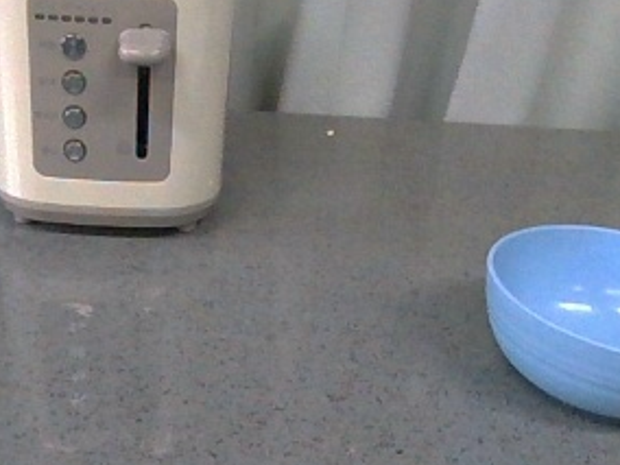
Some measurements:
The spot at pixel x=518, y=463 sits 39.9 centimetres from the camera.
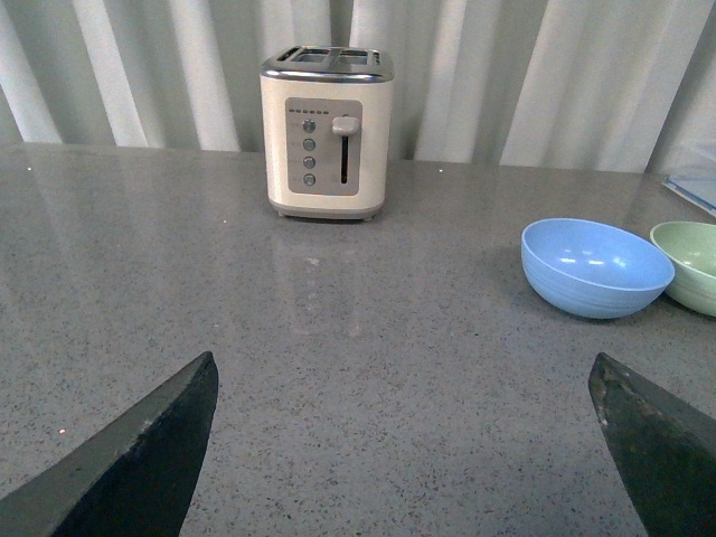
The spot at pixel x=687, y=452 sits 7.4 centimetres from the camera.
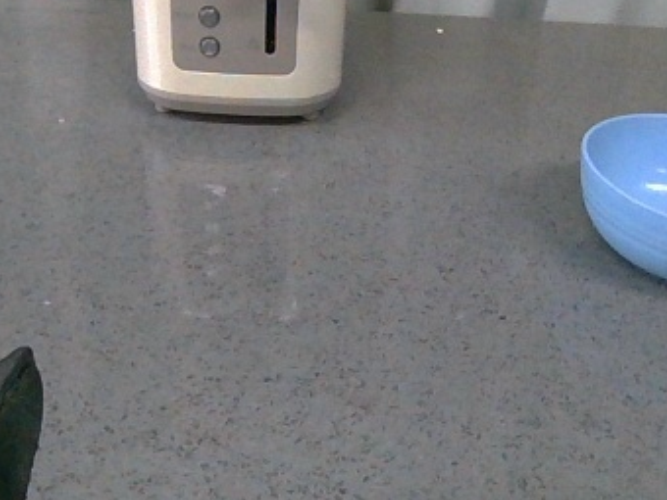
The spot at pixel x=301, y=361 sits 36.3 centimetres from the camera.
